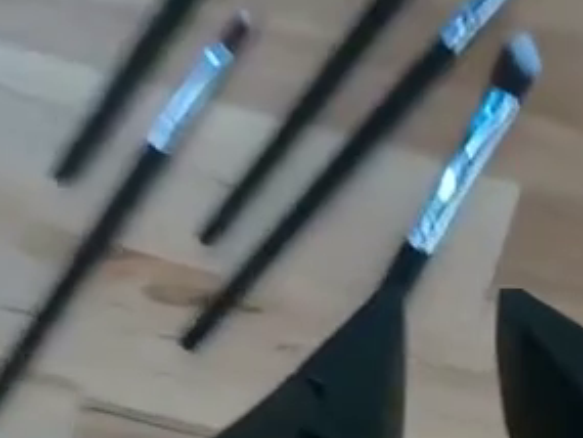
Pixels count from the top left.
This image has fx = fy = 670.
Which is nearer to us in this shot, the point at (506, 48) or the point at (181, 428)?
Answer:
point at (506, 48)
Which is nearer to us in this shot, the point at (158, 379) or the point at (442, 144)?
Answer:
point at (442, 144)
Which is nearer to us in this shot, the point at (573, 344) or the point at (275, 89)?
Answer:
point at (573, 344)
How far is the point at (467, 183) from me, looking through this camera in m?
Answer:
0.151
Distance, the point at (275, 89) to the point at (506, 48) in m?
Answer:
0.054
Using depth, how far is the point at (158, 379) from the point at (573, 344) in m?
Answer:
0.135
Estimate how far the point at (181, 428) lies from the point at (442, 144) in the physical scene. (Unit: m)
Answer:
0.109
